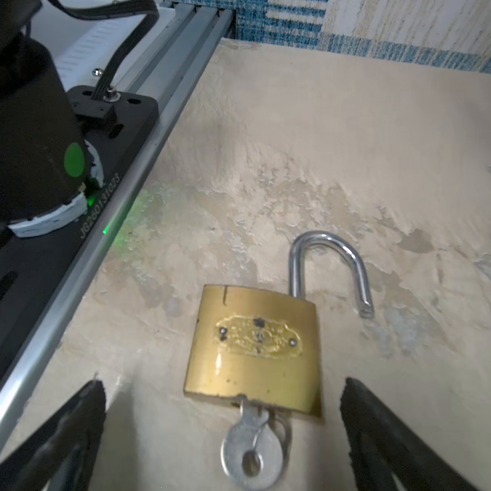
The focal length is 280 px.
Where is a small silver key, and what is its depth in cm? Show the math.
Position in the image: (251, 451)
Opposite edges: (226, 435), (283, 461)
Size in pixels = sqrt((283 - 226)^2 + (461 - 435)^2) = 63 px
True size ≈ 2.1 cm
Depth = focal length * true size / size in pixels = 280 * 2.1 / 63 = 9.3 cm
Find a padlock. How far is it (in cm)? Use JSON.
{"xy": [254, 363], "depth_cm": 9.7}
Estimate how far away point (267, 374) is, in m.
0.095
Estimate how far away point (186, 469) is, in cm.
9.4
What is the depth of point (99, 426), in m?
0.091
